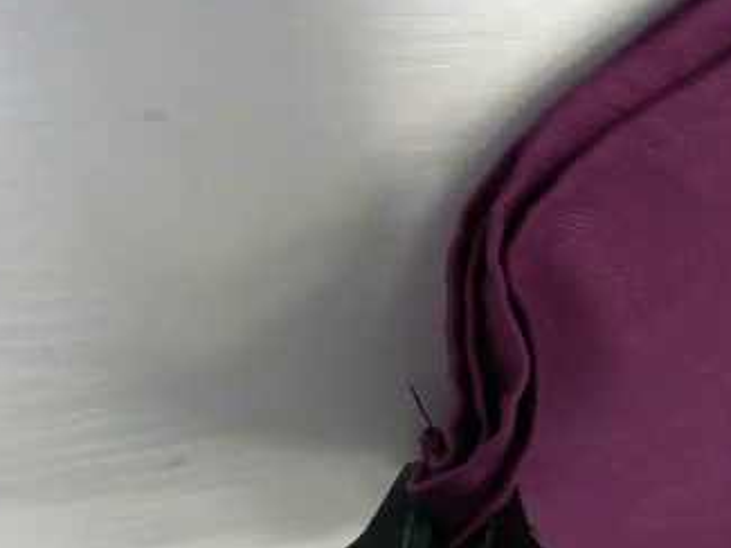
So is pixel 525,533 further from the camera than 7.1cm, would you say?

yep

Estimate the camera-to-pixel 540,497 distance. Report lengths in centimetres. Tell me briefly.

About 15.8cm.

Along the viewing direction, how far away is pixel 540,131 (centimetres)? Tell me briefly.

Estimated at 10.7cm.

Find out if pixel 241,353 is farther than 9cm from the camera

yep

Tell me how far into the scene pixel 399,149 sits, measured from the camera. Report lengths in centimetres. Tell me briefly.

10.7cm or so.

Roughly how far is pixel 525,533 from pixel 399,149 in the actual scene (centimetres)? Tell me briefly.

The distance is about 4.9cm.

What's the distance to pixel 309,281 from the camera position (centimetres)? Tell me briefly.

That's 11.8cm.

